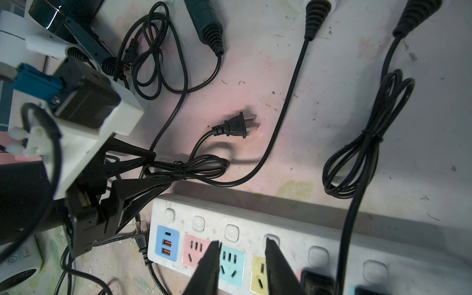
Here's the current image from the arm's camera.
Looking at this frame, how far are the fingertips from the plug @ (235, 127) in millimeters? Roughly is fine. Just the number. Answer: 127
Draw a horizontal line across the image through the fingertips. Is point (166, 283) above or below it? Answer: below
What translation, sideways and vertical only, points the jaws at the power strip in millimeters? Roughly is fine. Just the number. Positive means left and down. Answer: -120, 45
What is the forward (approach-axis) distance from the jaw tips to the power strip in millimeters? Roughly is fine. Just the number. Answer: 17
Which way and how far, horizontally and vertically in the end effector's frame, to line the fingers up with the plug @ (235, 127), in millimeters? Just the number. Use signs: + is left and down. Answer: 5, -25
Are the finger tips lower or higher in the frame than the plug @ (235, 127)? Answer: lower
